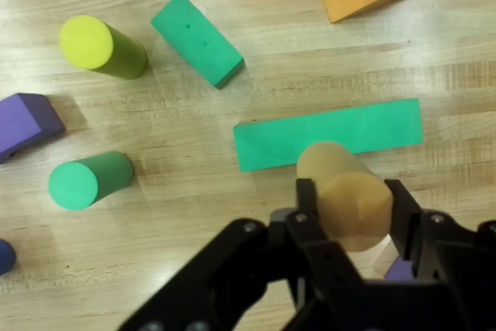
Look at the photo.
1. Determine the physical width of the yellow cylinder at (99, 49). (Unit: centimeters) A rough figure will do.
4 cm
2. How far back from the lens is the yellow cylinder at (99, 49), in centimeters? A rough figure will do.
25 cm
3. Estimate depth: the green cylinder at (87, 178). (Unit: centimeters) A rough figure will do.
26 cm
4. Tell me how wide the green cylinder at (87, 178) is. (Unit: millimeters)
37 mm
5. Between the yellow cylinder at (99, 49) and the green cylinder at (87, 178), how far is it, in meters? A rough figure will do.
0.10 m
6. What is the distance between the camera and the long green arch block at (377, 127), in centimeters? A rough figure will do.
27 cm
